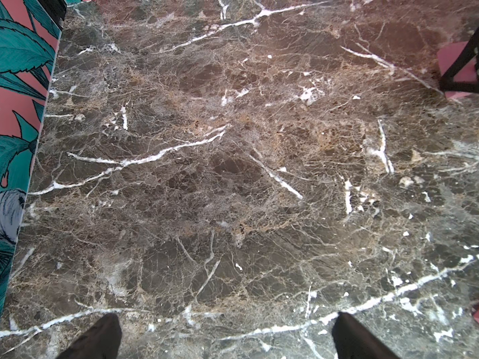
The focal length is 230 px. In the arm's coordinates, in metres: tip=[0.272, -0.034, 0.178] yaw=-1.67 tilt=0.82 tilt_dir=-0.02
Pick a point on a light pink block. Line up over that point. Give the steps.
Light pink block: pixel (448, 54)
Where the gripper would land: (237, 299)
Gap right in the image ≈ 0.280 m
Gap up in the image ≈ 0.276 m
Image right, in the arm's axes = (cos(yaw), sin(yaw)) = (cos(-1.67), sin(-1.67)) = (-0.099, -0.995)
Image up, in the arm's axes = (-sin(yaw), cos(yaw)) = (0.995, -0.099)
Move = gap right × image right + gap up × image up = 0.280 × (-0.099, -0.995) + 0.276 × (0.995, -0.099) = (0.247, -0.306) m
Target = tip + move = (0.272, -0.034) + (0.247, -0.306) = (0.519, -0.340) m
Distance to move = √(0.247² + (-0.306)²) = 0.393 m
Lined up already (within 0.02 m)? 0.393 ≥ 0.02, so no
